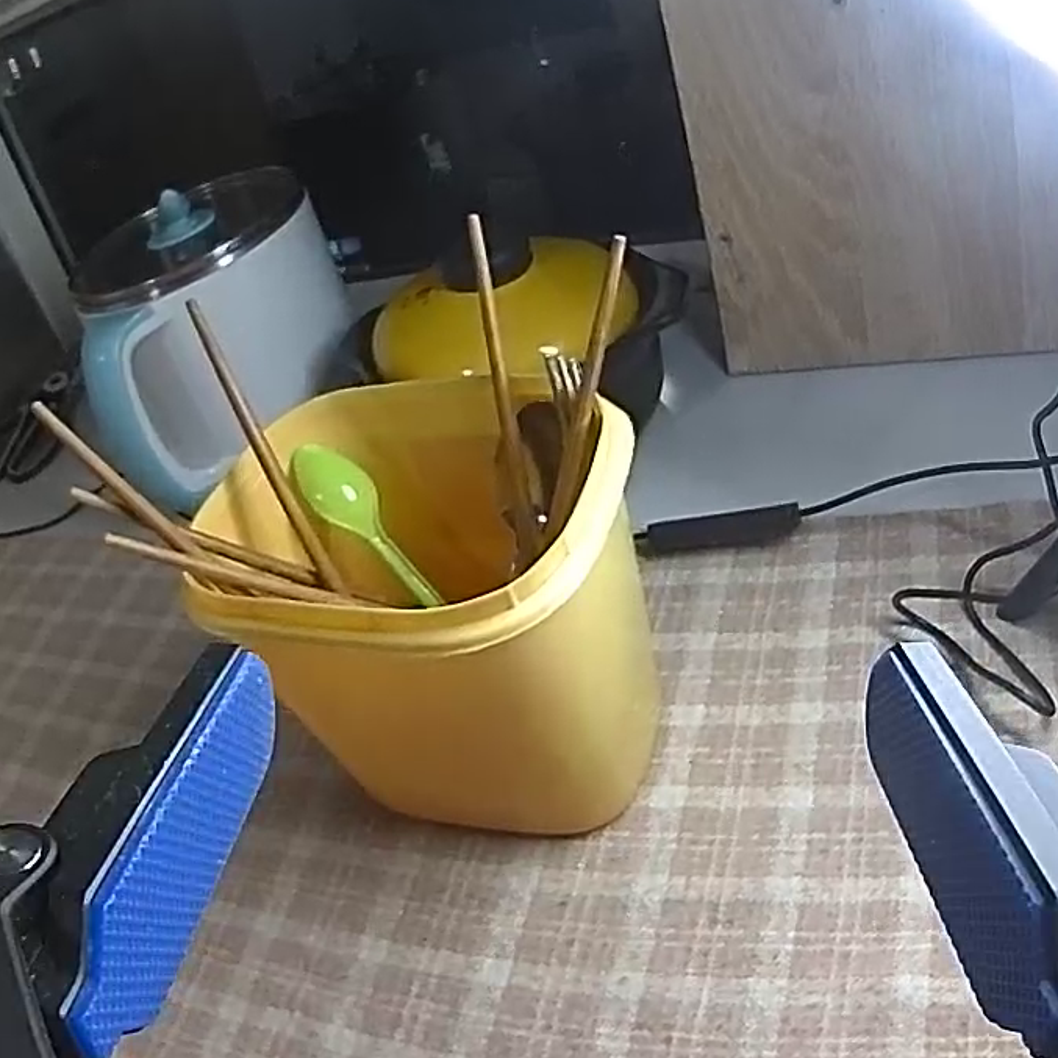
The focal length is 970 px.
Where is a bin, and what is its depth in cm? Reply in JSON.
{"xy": [507, 704], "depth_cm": 27.5}
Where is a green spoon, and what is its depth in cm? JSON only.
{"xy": [333, 478], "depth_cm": 35.4}
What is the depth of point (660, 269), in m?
0.513
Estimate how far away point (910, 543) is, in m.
0.409
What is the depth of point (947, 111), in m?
0.446
